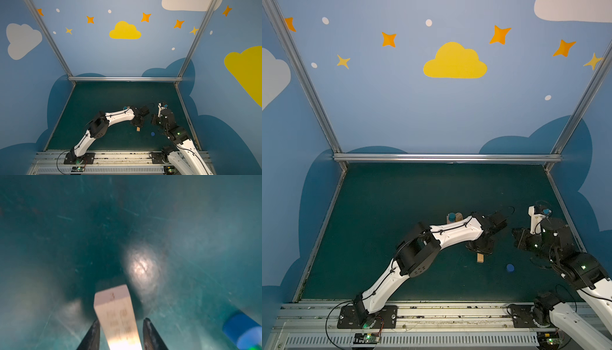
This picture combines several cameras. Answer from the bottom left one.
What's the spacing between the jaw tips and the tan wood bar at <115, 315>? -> Around 21 mm
